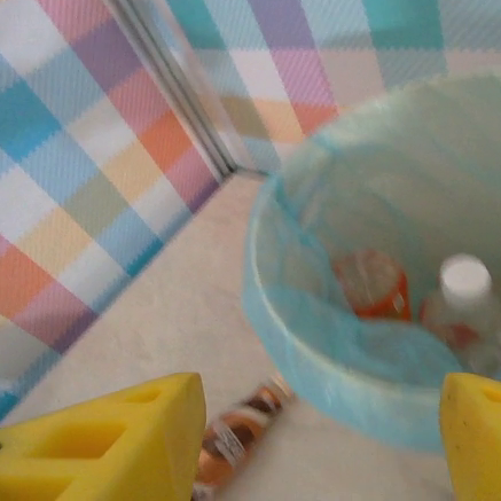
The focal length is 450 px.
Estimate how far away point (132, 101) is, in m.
0.772
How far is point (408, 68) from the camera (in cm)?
51.9
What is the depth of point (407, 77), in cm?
52.9
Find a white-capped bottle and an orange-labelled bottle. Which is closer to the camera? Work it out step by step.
White-capped bottle: pixel (466, 294), depth ~ 30.1 cm
Orange-labelled bottle: pixel (234, 437), depth ~ 47.8 cm
Compare the depths: 30.1 < 47.8
Closer: white-capped bottle
